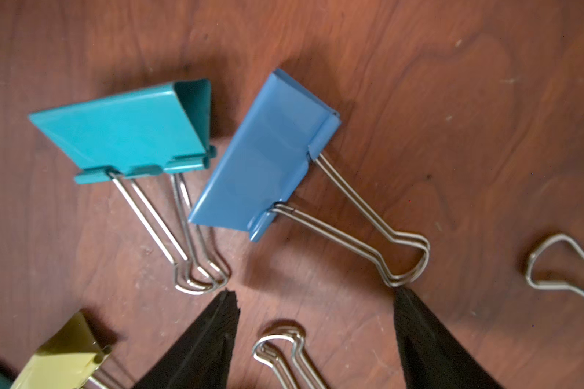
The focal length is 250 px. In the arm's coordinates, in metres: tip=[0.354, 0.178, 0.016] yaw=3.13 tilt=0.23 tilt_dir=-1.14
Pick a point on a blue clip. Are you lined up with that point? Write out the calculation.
Blue clip: at (266, 155)
Spot straight below the gripper: (321, 294)
Error right in the image ≈ -0.017 m
Error up in the image ≈ 0.057 m
Image right, in the arm's axes = (cos(yaw), sin(yaw)) = (cos(3.13), sin(3.13)) = (-1.000, 0.012)
Image up, in the arm's axes = (-sin(yaw), cos(yaw)) = (-0.012, -1.000)
Move = error right × image right + error up × image up = -0.017 × (-1.000, 0.012) + 0.057 × (-0.012, -1.000) = (0.016, -0.057) m
New position = tip + move = (0.354, 0.178) + (0.016, -0.057) = (0.370, 0.121) m
Length of the move = √(0.016² + (-0.057)²) = 0.059 m
Lined up (within 0.02 m)? 0.059 ≥ 0.02, so no
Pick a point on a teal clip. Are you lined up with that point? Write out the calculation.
Teal clip: at (129, 128)
Spot straight below the gripper: (321, 294)
Error right in the image ≈ -0.059 m
Error up in the image ≈ 0.063 m
Image right, in the arm's axes = (cos(yaw), sin(yaw)) = (cos(3.13), sin(3.13)) = (-1.000, 0.012)
Image up, in the arm's axes = (-sin(yaw), cos(yaw)) = (-0.012, -1.000)
Move = error right × image right + error up × image up = -0.059 × (-1.000, 0.012) + 0.063 × (-0.012, -1.000) = (0.058, -0.064) m
New position = tip + move = (0.354, 0.178) + (0.058, -0.064) = (0.412, 0.114) m
Length of the move = √(0.058² + (-0.064)²) = 0.086 m
Lined up (within 0.02 m)? 0.086 ≥ 0.02, so no
